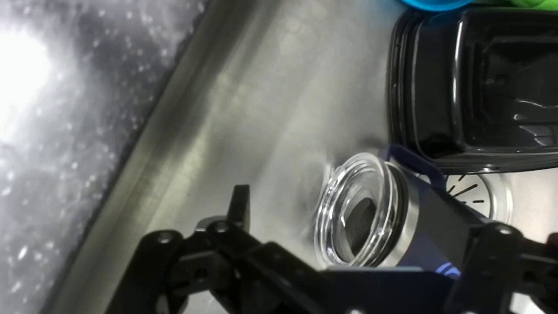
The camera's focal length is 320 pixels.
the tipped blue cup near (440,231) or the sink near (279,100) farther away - The sink.
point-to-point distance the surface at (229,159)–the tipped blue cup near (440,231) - 0.155 m.
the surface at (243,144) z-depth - 0.249 m.
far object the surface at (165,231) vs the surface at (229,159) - The surface at (229,159).
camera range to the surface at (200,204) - 0.244 m.
